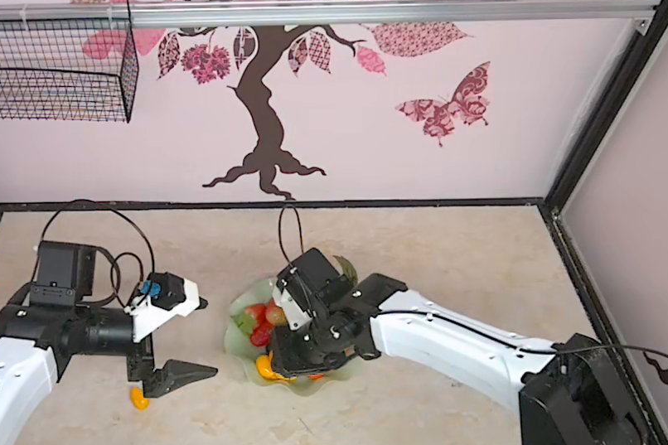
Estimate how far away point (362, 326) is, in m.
0.65
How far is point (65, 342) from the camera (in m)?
0.59
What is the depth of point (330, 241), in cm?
117.7
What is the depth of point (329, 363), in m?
0.79
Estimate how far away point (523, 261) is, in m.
1.14
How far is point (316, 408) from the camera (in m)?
0.95
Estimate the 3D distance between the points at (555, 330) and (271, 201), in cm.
58.6
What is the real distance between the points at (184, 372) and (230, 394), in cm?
29.7
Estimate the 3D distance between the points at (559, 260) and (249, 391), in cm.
65.5
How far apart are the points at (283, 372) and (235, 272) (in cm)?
37.2
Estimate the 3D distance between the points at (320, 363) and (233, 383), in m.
0.23
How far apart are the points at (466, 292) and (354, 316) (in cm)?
53.8
